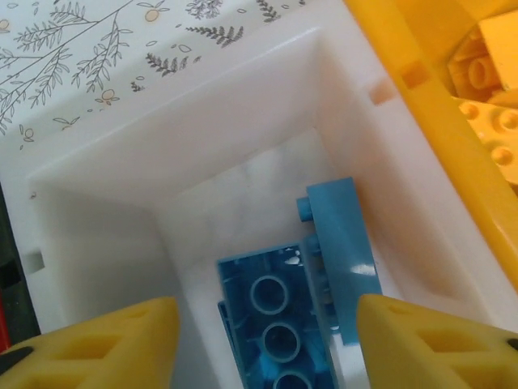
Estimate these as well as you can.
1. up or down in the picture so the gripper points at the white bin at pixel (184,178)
up
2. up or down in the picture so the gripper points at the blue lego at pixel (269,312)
down
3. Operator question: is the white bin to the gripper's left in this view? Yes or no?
yes
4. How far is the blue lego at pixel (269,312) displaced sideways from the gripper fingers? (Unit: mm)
right by 1 mm
